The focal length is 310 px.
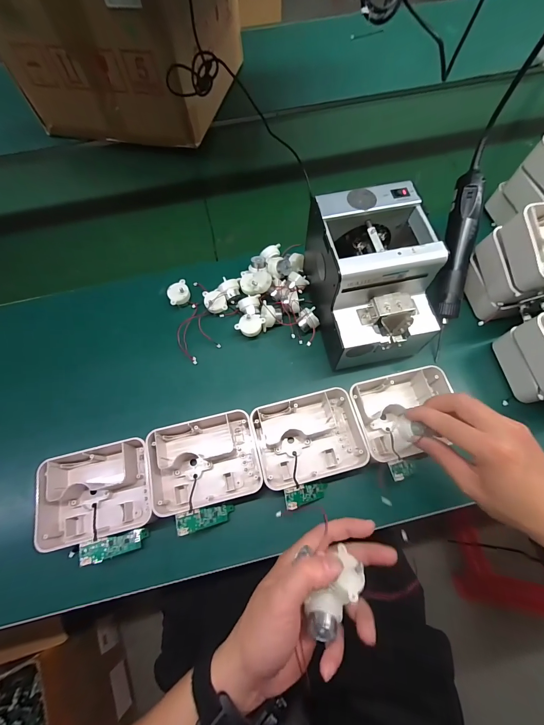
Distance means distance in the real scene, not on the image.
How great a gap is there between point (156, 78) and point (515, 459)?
75.6 cm

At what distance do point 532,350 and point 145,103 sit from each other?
75.9 cm

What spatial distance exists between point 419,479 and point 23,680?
1.127 metres

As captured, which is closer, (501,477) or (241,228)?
(501,477)

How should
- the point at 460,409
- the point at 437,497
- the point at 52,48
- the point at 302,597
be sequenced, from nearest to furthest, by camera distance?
the point at 302,597 → the point at 460,409 → the point at 437,497 → the point at 52,48

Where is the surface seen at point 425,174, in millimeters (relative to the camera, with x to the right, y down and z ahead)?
(304, -374, 607)

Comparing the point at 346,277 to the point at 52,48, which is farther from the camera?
the point at 52,48

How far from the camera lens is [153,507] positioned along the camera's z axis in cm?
34.2

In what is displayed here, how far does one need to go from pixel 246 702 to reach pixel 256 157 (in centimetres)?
97.2

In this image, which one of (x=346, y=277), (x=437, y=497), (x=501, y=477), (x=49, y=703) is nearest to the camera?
(x=501, y=477)

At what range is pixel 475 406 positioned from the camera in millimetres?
283

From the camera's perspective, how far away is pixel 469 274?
18.17 inches

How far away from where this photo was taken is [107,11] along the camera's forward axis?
47.0 cm

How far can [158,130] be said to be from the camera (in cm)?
61.5

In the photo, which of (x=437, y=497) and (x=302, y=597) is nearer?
(x=302, y=597)

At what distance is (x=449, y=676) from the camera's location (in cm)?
36.8

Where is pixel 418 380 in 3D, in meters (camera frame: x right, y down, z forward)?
(0.202, 0.025, 0.422)

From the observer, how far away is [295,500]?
34.9 cm

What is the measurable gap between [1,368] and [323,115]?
94.0 centimetres

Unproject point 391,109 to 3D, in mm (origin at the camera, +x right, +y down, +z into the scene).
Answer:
(288, -613, 741)

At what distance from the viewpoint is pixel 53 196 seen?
77.1cm

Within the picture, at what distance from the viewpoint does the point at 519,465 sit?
24.9 centimetres

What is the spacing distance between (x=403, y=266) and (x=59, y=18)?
0.676 meters
